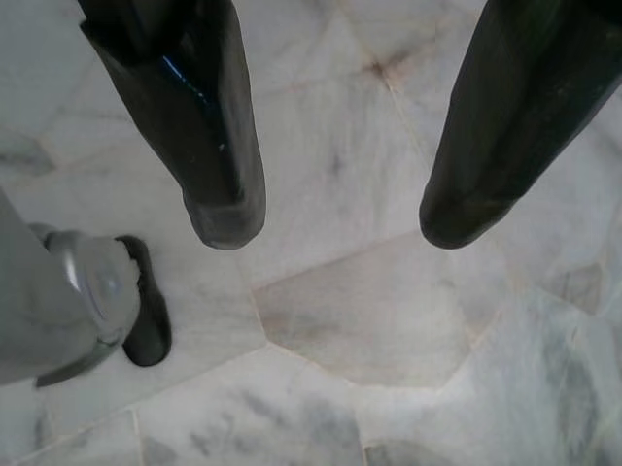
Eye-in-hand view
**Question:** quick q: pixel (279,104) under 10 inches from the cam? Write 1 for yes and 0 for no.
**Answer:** 0

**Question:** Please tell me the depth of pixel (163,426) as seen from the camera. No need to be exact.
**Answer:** From the viewpoint of this photo, pixel (163,426) is 21 inches away.

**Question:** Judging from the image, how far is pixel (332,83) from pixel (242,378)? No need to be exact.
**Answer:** Straight-line distance, pixel (332,83) to pixel (242,378): 20 inches.

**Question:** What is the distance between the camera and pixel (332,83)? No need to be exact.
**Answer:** The z-distance from the camera to pixel (332,83) is 26 inches.

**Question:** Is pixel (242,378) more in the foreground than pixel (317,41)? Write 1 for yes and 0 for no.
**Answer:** 1

